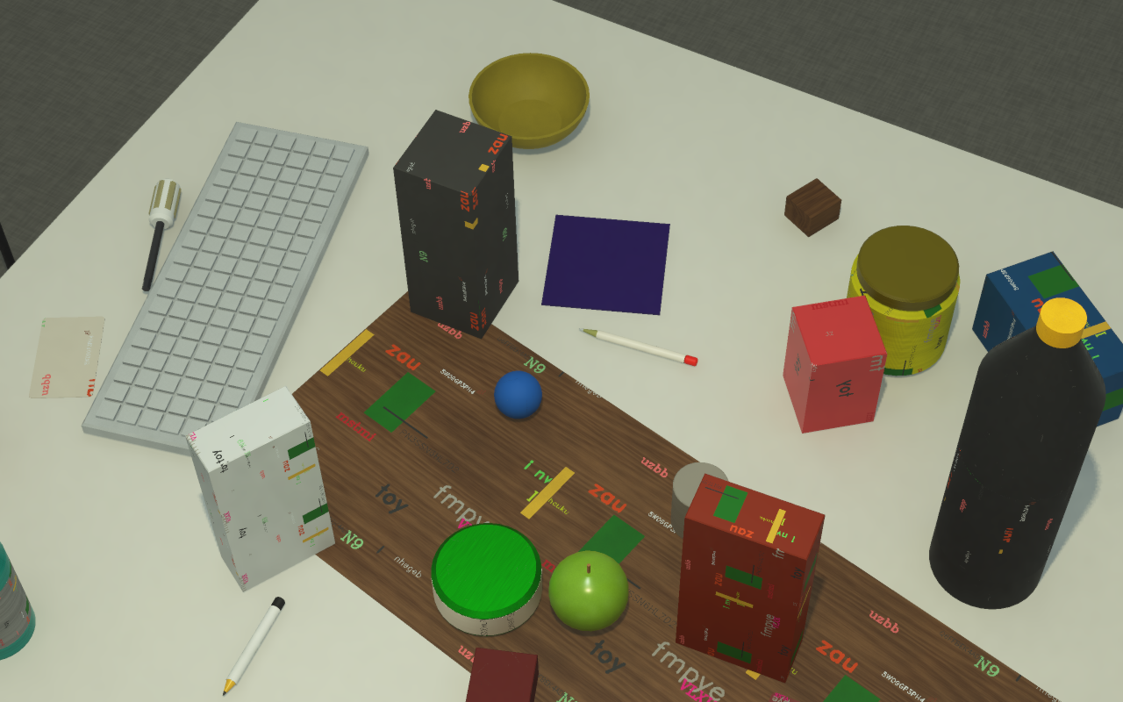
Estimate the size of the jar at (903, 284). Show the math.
True size ~ 11.1 cm
Edge pixels: (886, 358), (918, 227)
Size in the image = sqrt((918 - 886)**2 + (358 - 227)**2) = 135 px
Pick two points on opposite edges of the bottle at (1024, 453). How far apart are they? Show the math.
True size ~ 8.6 cm
Edge pixels: (960, 432), (1079, 472)
Size in the image = sqrt((1079 - 960)**2 + (472 - 432)**2) = 126 px
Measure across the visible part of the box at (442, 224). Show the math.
True size ~ 9.9 cm
Edge pixels: (400, 227), (515, 221)
Size in the image = sqrt((515 - 400)**2 + (227 - 221)**2) = 115 px
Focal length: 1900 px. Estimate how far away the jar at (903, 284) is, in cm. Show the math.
Distance = focal length * true size / size in the image = 1900 * 11.1 / 135 = 156.2 cm
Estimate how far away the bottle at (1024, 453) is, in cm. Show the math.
Distance = focal length * true size / size in the image = 1900 * 8.6 / 126 = 129.7 cm
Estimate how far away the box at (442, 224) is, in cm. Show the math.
Distance = focal length * true size / size in the image = 1900 * 9.9 / 115 = 163.6 cm
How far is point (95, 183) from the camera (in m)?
1.746
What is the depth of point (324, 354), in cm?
162.3
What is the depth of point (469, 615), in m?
1.431
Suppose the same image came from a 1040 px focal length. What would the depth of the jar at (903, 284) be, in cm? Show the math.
Distance = focal length * true size / size in the image = 1040 * 11.1 / 135 = 85.5 cm
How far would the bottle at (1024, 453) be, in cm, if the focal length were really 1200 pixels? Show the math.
Distance = focal length * true size / size in the image = 1200 * 8.6 / 126 = 81.9 cm
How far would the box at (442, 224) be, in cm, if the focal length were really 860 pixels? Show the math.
Distance = focal length * true size / size in the image = 860 * 9.9 / 115 = 74.0 cm
